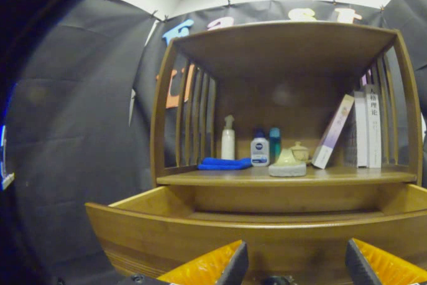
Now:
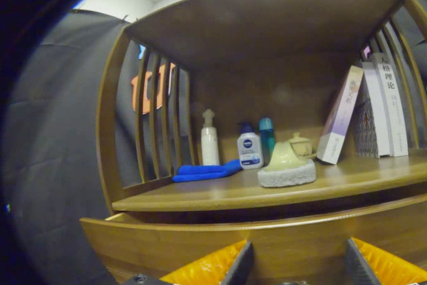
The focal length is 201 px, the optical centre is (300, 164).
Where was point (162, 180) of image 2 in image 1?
[190, 167]
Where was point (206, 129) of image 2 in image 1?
[227, 131]
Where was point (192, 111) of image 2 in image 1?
[216, 114]
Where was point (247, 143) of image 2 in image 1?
[259, 146]
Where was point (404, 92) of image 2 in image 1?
[384, 118]
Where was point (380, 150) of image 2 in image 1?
[359, 162]
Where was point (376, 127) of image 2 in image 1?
[358, 144]
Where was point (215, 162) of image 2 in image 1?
[231, 157]
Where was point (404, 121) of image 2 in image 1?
[380, 140]
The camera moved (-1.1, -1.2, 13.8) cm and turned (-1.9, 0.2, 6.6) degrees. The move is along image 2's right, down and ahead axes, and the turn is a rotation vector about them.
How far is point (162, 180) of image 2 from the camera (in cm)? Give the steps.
Match in image 1: (190, 167)
Lens distortion: too large to triangulate
Estimated depth ≈ 34.5 cm
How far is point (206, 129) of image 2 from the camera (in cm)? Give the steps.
Match in image 1: (227, 131)
Lens distortion: too large to triangulate
Estimated depth ≈ 47.4 cm
